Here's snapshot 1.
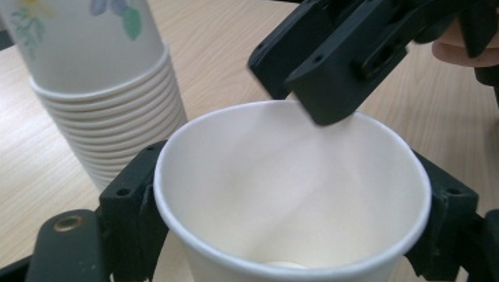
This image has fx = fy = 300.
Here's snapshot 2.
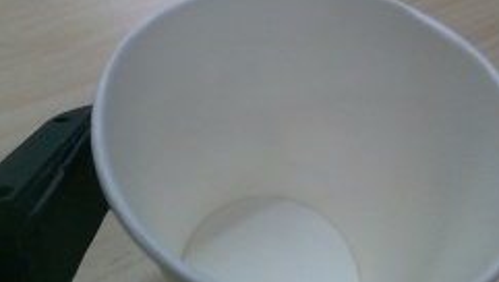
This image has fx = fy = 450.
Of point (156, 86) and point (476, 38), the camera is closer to point (156, 86).
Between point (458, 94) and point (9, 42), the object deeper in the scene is point (9, 42).
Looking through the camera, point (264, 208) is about 14.2 centimetres away.
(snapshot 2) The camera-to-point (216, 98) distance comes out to 10.1 centimetres.
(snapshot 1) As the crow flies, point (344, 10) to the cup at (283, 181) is 8.9 centimetres.
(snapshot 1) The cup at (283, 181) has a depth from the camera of 10.5 centimetres.
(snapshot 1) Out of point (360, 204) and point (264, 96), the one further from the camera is point (264, 96).
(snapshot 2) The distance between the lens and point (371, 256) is 11.8 centimetres.
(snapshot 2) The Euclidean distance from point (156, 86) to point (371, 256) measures 7.0 centimetres.
